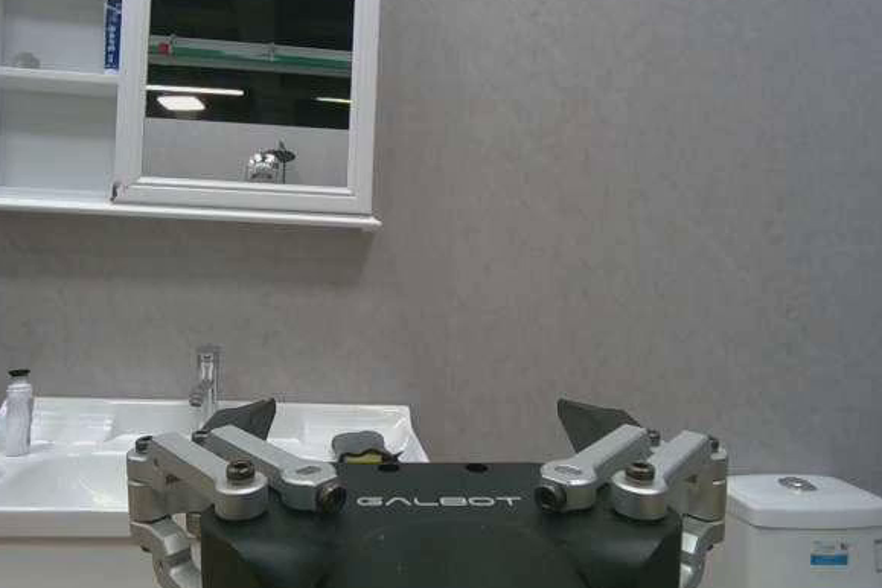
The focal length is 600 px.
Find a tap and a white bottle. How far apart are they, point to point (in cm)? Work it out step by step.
Tap: pixel (204, 395), depth ≈ 112.2 cm
White bottle: pixel (19, 392), depth ≈ 103.0 cm
Gap across the image ≈ 29.8 cm
Depth gap = 112.2 - 103.0 = 9.2 cm
Straight-line distance = √(gap across the image² + depth gap²) = √(29.8² + 9.2²) = 31.2 cm
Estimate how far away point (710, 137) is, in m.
1.352
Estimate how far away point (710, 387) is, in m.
1.348
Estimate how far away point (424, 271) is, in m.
1.279
